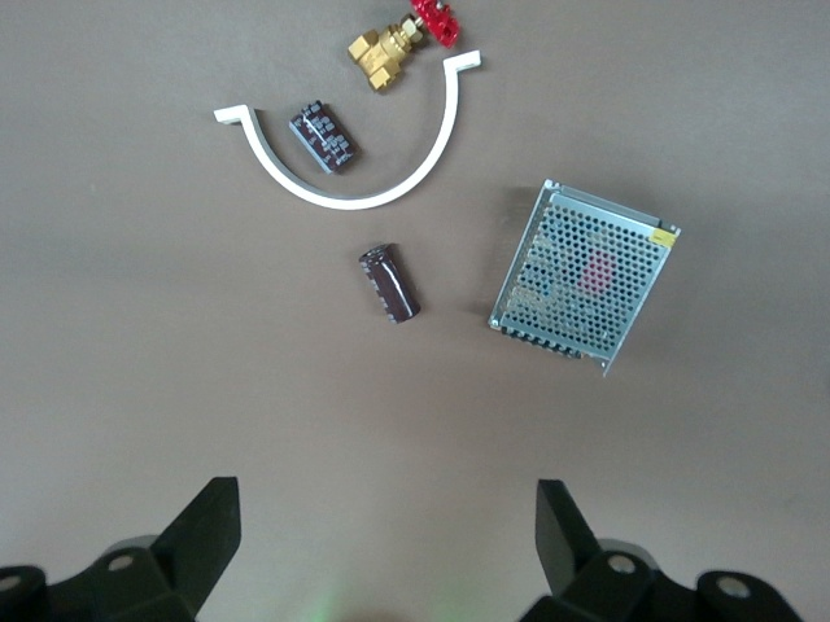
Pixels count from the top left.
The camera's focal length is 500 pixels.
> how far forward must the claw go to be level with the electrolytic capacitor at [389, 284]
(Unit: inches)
9.9 in
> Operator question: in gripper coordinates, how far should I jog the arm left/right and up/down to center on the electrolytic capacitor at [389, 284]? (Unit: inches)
left by 0.6 in and up by 2.6 in
